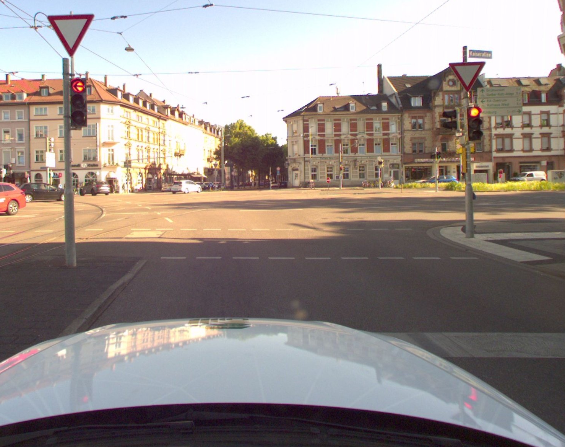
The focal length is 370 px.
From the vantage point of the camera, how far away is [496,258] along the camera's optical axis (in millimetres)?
7851

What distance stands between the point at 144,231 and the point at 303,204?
11.5m

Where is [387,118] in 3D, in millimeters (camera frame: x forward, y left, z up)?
(59830, -15633, 16279)

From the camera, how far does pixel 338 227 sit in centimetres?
1172

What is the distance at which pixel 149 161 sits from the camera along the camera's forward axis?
65551mm

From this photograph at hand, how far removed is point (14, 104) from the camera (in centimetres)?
4928

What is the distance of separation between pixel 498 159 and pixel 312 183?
1190 inches

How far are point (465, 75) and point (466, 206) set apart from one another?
34.4ft

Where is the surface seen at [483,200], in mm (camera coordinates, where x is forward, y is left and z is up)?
(22820, -10695, 1419)

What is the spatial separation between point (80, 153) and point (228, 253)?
55182mm

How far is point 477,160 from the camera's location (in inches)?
2391

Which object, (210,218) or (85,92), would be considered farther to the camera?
(210,218)

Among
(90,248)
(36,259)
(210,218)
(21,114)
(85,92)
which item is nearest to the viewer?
(85,92)

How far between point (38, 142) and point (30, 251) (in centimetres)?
5639

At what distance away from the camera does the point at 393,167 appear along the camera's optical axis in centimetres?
6104

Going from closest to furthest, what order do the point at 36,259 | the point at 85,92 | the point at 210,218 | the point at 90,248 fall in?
the point at 85,92
the point at 36,259
the point at 90,248
the point at 210,218

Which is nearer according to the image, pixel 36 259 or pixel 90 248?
pixel 36 259

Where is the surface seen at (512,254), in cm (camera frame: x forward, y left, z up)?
(819, -427, -51)

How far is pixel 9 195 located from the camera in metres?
14.2

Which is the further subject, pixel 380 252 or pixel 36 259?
pixel 380 252

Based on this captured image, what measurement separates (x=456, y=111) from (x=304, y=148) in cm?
4941

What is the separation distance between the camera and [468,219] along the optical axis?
46.0 feet

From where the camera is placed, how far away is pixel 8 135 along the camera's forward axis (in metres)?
49.9
